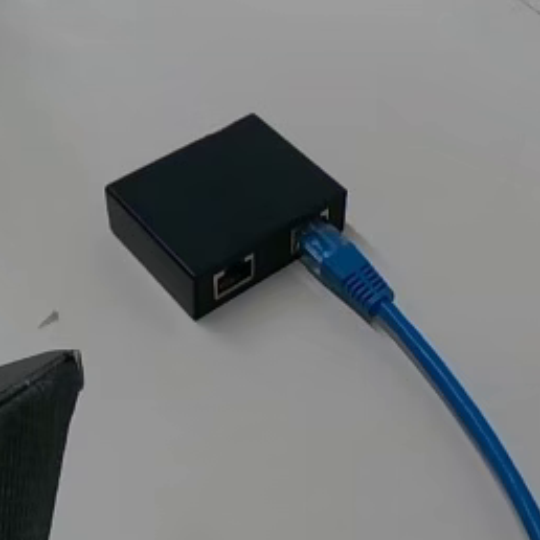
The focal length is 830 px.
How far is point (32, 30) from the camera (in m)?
0.31
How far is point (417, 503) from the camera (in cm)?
19.2
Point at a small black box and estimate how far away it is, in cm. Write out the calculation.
Location: (212, 216)
Endpoints: (141, 260), (306, 158)
Apparent span = √((306 − 141)² + (260 − 158)²) = 194 px
Physical span ≈ 5.6 cm
Depth = focal length × physical span / apparent span = 830 × 5.6 / 194 = 24.0 cm
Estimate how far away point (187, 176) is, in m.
0.23
